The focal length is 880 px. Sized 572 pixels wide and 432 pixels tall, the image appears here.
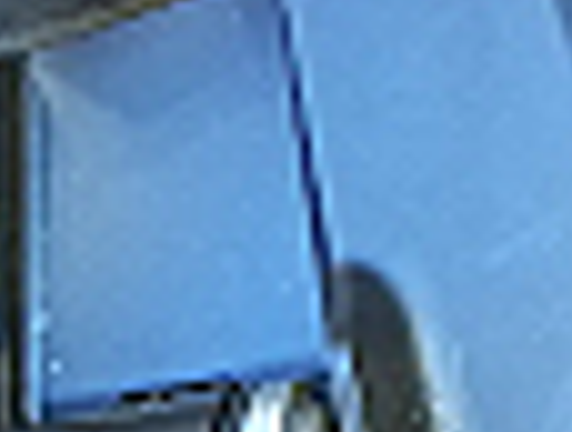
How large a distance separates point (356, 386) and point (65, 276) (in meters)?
0.18

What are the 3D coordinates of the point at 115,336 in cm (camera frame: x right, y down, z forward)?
(-9.3, 6.5, 46.5)

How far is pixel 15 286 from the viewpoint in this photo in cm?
47.1

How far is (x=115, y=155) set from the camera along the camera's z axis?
0.50 meters

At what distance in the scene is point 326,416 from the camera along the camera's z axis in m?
0.37

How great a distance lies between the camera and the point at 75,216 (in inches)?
19.21

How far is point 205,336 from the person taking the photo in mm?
453

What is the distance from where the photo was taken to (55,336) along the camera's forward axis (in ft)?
1.53

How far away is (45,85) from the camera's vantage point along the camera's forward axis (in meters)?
0.51

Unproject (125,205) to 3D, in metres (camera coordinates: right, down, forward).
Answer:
(-0.090, -0.006, 0.485)

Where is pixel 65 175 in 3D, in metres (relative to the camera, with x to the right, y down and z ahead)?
(-0.128, -0.023, 0.498)

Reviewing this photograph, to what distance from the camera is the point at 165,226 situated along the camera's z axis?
47.7 cm

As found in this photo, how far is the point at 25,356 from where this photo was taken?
1.515 ft
